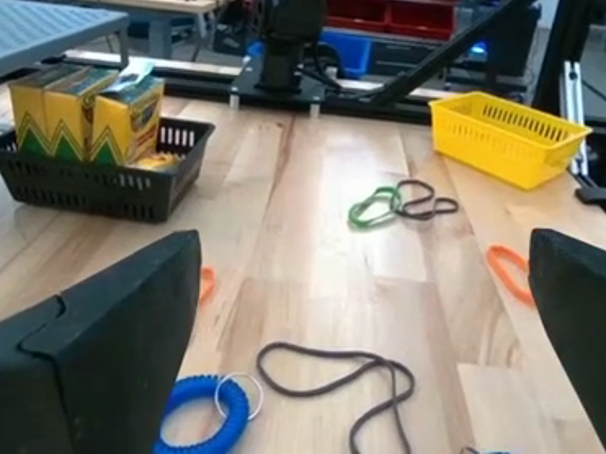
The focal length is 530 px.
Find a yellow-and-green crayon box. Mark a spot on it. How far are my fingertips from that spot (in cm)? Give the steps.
Where the fingertips would meet: pixel (370, 257), depth: about 11.0 cm
Yellow-and-green crayon box: pixel (72, 93), depth: about 39.5 cm
Ahead = object depth - fingertip depth = 39.5 - 11.0 = 28.5 cm
Right of the fingertips: about -19.7 cm
Down from the fingertips: about -7.2 cm
Straight-line distance = sqrt(ahead^2 + right^2 + down^2) = sqrt(28.5^2 + (-19.7)^2 + (-7.2)^2) = 35.4 cm
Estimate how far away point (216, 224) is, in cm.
43.3
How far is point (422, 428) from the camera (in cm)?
27.3
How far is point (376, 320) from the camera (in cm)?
34.5
